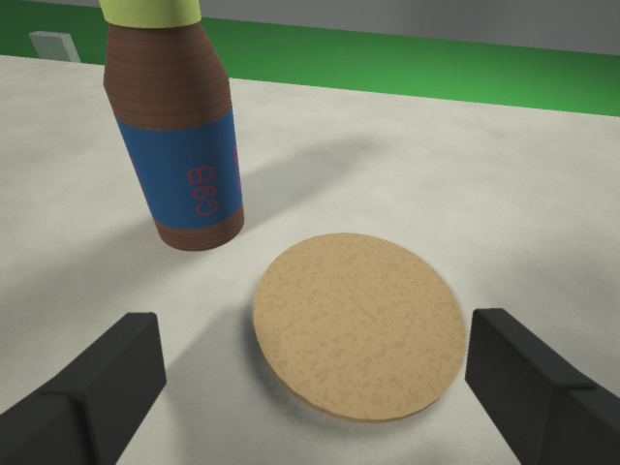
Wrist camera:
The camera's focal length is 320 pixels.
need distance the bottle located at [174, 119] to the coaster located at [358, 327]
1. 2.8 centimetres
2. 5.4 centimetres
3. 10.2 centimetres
3. 10.2 centimetres
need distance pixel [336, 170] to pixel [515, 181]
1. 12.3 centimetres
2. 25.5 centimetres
1. 12.3 centimetres
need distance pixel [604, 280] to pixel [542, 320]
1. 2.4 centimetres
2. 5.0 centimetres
2. 5.0 centimetres
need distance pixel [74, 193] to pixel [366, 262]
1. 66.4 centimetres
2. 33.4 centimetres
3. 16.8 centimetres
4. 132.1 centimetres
3. 16.8 centimetres
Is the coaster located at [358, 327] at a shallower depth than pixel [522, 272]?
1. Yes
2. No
1. Yes
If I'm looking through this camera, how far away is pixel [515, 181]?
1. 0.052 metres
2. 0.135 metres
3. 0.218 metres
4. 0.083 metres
3. 0.218 metres
